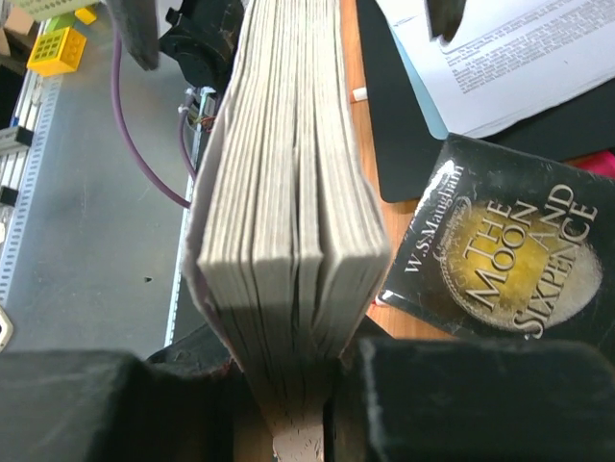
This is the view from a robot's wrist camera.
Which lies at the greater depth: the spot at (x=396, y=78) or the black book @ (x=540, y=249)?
spot at (x=396, y=78)
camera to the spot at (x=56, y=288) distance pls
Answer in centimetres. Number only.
58.8
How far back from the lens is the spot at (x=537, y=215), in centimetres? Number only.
29.8
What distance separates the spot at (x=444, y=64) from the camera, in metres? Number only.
0.383
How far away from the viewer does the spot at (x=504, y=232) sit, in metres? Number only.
0.306
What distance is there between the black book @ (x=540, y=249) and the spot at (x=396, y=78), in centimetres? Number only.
21.8
